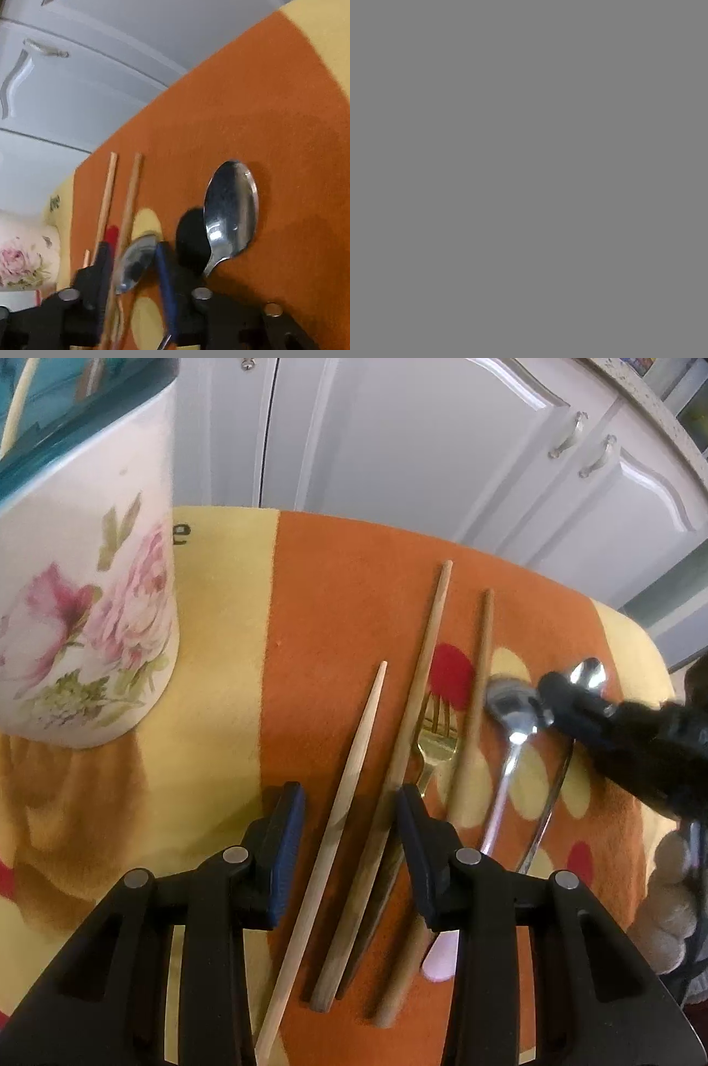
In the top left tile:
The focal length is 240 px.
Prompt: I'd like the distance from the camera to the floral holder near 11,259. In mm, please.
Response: The floral holder near 11,259 sits about 199 millimetres away.

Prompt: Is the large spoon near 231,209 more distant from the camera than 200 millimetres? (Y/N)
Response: N.

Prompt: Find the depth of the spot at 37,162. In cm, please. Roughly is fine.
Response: 71 centimetres from the camera.

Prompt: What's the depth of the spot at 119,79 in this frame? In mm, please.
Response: 539 millimetres.

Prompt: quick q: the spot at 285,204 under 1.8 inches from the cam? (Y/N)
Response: N.

